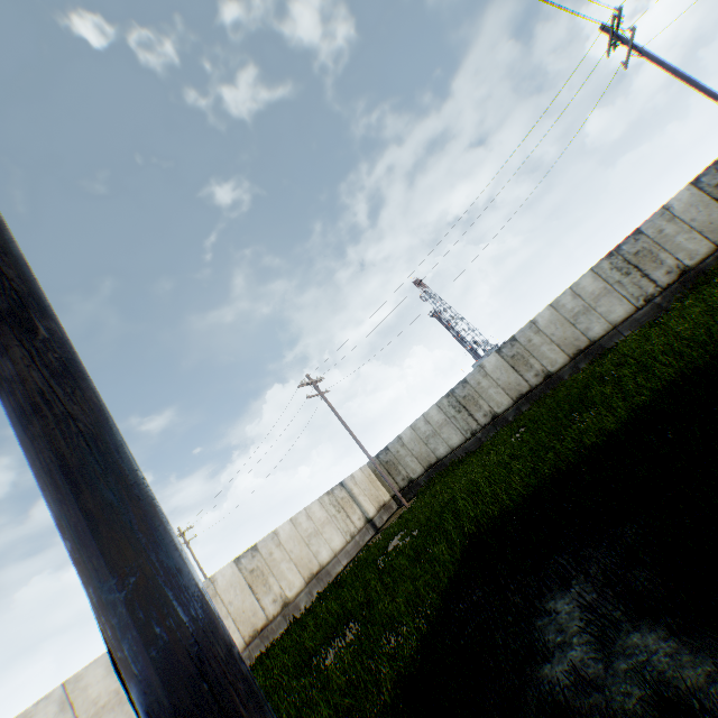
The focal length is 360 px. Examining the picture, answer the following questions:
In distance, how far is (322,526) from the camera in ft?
64.8

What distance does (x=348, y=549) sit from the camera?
19766 millimetres

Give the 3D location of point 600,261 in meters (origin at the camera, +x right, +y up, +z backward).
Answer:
(11.92, 4.79, -17.70)

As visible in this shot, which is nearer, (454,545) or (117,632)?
(117,632)

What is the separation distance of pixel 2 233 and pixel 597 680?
524 centimetres

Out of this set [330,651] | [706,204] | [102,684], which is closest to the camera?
[330,651]

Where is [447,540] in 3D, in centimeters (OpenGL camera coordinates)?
(224, -461, -914)

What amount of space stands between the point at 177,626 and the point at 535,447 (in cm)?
1159

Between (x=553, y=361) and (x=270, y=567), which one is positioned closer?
(x=270, y=567)

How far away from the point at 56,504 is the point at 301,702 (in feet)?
27.5

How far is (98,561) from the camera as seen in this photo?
33.0 inches

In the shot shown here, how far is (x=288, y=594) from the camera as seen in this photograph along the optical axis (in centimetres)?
1612

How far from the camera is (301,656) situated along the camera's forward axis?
32.2 ft

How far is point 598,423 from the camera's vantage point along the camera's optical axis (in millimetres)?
8273

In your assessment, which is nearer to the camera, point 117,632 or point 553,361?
point 117,632

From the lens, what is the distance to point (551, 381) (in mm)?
19281

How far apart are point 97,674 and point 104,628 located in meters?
15.4

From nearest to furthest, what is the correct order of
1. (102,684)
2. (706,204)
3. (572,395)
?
(102,684) < (572,395) < (706,204)

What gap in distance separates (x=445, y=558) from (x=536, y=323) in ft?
49.3

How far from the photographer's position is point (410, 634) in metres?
6.38

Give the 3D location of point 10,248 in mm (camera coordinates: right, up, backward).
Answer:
(-1192, 378, -1229)

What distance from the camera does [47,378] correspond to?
1008 mm

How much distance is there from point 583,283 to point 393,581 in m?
16.7
